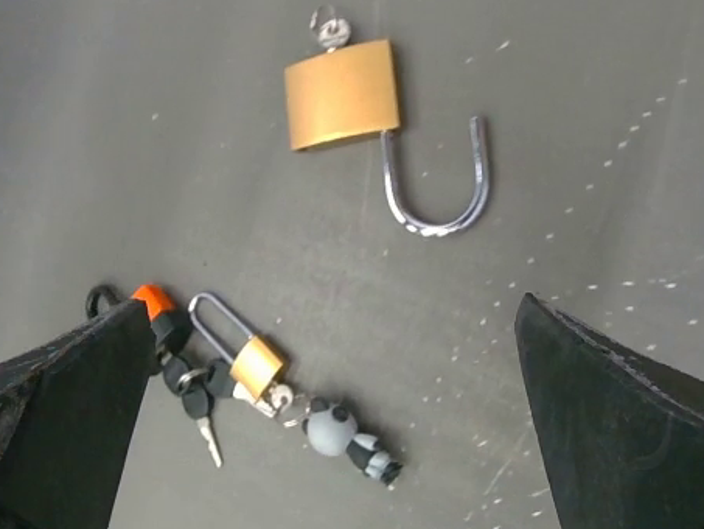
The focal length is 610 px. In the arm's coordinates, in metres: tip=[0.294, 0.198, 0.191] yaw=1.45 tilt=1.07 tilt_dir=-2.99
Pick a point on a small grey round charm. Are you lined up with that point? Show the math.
Small grey round charm: pixel (339, 436)
Spot straight below the gripper: (497, 311)
Offset right in the picture ≈ -0.080 m
Offset up in the picture ≈ -0.065 m
Picture right, in the arm's axes = (cos(yaw), sin(yaw)) = (cos(1.45), sin(1.45)) = (0.121, 0.993)
Picture up, in the arm's axes = (-sin(yaw), cos(yaw)) = (-0.993, 0.121)
Move = offset right × picture right + offset up × picture up = -0.080 × (0.121, 0.993) + (-0.065) × (-0.993, 0.121) = (0.055, -0.087) m
New position = tip + move = (0.294, 0.198) + (0.055, -0.087) = (0.349, 0.111) m
Distance to move = √(0.055² + (-0.087)²) = 0.103 m
Lined up (within 0.02 m)? 0.103 ≥ 0.02, so no
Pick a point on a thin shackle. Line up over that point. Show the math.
Thin shackle: pixel (238, 322)
Spot straight below the gripper: (497, 311)
Offset right in the picture ≈ -0.156 m
Offset up in the picture ≈ -0.008 m
Picture right, in the arm's axes = (cos(yaw), sin(yaw)) = (cos(1.45), sin(1.45)) = (0.121, 0.993)
Picture up, in the arm's axes = (-sin(yaw), cos(yaw)) = (-0.993, 0.121)
Move = offset right × picture right + offset up × picture up = -0.156 × (0.121, 0.993) + (-0.008) × (-0.993, 0.121) = (-0.011, -0.156) m
New position = tip + move = (0.294, 0.198) + (-0.011, -0.156) = (0.283, 0.042) m
Distance to move = √((-0.011)² + (-0.156)²) = 0.156 m
Lined up before moving (within 0.02 m)? 0.156 ≥ 0.02, so no
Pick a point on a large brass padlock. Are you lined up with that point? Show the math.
Large brass padlock: pixel (344, 94)
Spot straight below the gripper: (497, 311)
Offset right in the picture ≈ -0.075 m
Offset up in the picture ≈ 0.118 m
Picture right, in the arm's axes = (cos(yaw), sin(yaw)) = (cos(1.45), sin(1.45)) = (0.121, 0.993)
Picture up, in the arm's axes = (-sin(yaw), cos(yaw)) = (-0.993, 0.121)
Move = offset right × picture right + offset up × picture up = -0.075 × (0.121, 0.993) + 0.118 × (-0.993, 0.121) = (-0.126, -0.060) m
New position = tip + move = (0.294, 0.198) + (-0.126, -0.060) = (0.168, 0.138) m
Distance to move = √((-0.126)² + (-0.060)²) = 0.140 m
Lined up (within 0.02 m)? 0.140 ≥ 0.02, so no
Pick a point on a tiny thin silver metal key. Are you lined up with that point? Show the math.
Tiny thin silver metal key: pixel (210, 437)
Spot straight below the gripper: (497, 311)
Offset right in the picture ≈ -0.180 m
Offset up in the picture ≈ -0.078 m
Picture right, in the arm's axes = (cos(yaw), sin(yaw)) = (cos(1.45), sin(1.45)) = (0.121, 0.993)
Picture up, in the arm's axes = (-sin(yaw), cos(yaw)) = (-0.993, 0.121)
Move = offset right × picture right + offset up × picture up = -0.180 × (0.121, 0.993) + (-0.078) × (-0.993, 0.121) = (0.056, -0.188) m
New position = tip + move = (0.294, 0.198) + (0.056, -0.188) = (0.350, 0.010) m
Distance to move = √(0.056² + (-0.188)²) = 0.196 m
Lined up (within 0.02 m)? 0.196 ≥ 0.02, so no
